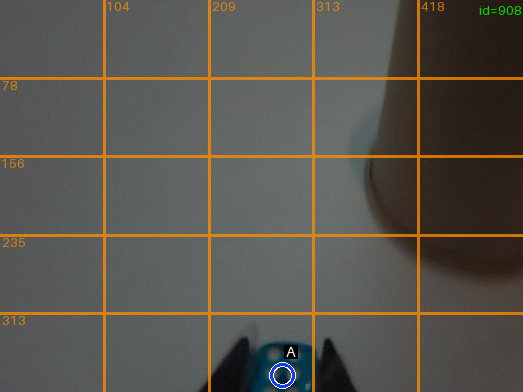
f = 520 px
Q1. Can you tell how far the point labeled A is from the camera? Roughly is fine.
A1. ~0.09 m

